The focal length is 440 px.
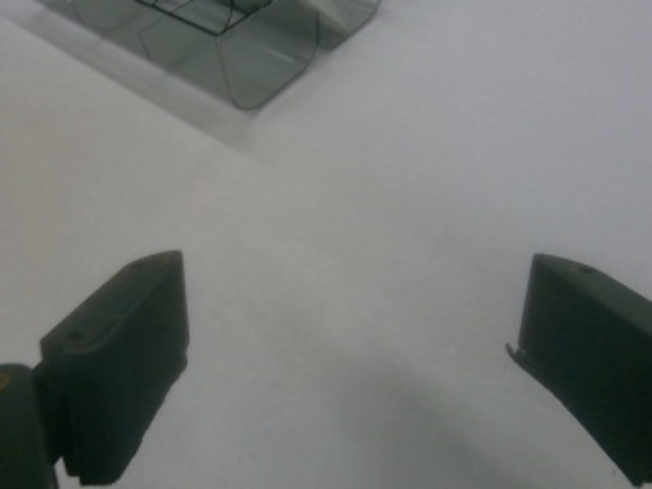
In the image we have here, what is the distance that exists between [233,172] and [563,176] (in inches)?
5.45

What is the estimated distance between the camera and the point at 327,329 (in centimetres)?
15.1

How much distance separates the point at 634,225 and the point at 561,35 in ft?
0.406

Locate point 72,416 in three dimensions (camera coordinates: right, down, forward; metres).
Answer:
(-0.037, 0.025, 0.063)

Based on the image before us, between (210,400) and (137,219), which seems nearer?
(210,400)

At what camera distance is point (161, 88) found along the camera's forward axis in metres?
0.225

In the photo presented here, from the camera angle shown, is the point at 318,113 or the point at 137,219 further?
the point at 318,113

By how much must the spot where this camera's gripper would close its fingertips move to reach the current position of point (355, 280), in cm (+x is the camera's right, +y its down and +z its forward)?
(0.5, 0.6, 4.8)

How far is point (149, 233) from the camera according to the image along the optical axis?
175 mm

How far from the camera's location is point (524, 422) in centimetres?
13.3

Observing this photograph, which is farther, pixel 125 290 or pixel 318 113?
pixel 318 113

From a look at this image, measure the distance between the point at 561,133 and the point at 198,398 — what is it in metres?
0.184

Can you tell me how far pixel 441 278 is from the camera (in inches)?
6.33

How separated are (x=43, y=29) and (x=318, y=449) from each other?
0.287 metres

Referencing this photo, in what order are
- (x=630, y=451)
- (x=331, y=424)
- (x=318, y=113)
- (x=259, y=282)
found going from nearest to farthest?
(x=630, y=451) → (x=331, y=424) → (x=259, y=282) → (x=318, y=113)

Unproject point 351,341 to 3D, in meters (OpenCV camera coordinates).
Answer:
(0.008, 0.032, 0.149)

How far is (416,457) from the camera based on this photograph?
0.129m

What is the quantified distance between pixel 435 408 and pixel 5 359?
0.144 m

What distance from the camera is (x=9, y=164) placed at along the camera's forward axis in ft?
0.655

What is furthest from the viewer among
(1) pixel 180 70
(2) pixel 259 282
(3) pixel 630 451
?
(1) pixel 180 70

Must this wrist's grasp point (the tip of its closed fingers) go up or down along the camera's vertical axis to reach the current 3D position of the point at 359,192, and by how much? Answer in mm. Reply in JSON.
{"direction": "up", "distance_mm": 28}

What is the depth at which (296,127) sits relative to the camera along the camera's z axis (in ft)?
0.675

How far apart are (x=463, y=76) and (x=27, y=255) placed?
212 millimetres

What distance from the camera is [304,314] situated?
154 mm

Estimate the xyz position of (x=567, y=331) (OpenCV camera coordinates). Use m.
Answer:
(0.044, 0.016, 0.083)

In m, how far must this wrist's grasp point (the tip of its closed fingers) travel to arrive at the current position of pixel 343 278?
0.050

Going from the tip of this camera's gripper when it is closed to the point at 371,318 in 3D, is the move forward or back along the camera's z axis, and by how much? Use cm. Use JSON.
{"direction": "forward", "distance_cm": 4.0}
